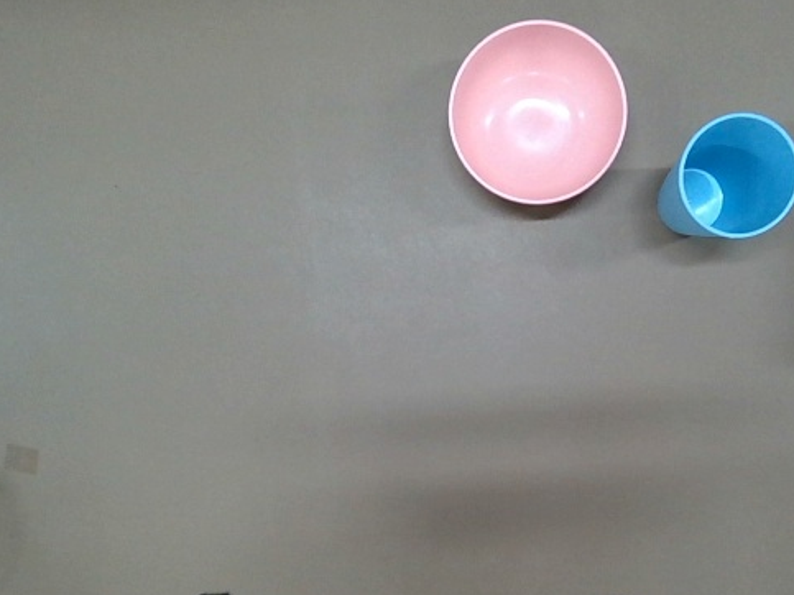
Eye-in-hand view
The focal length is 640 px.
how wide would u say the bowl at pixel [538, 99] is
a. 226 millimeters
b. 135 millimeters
b
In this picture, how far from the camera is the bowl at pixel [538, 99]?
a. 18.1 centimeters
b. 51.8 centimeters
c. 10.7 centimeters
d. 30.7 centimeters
b
